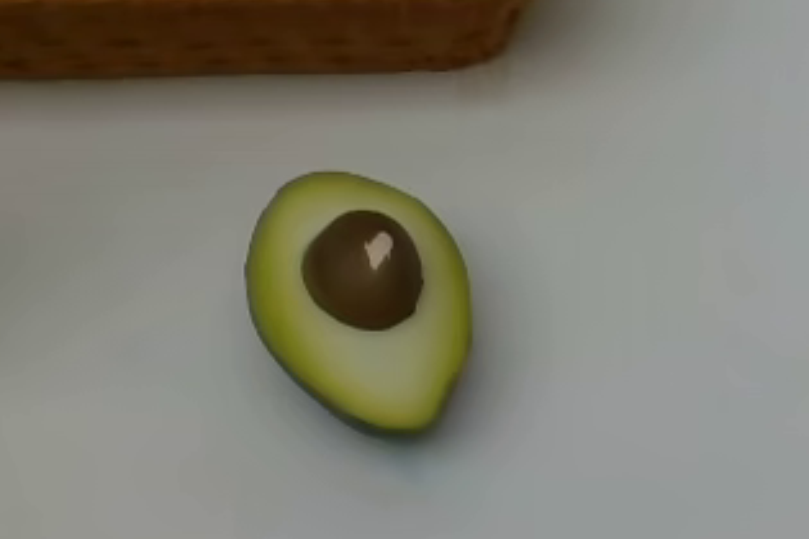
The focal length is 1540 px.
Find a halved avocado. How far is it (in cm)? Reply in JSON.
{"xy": [363, 299], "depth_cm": 44.0}
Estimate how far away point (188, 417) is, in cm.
46.8
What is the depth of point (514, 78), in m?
0.564
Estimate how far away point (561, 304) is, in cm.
48.8
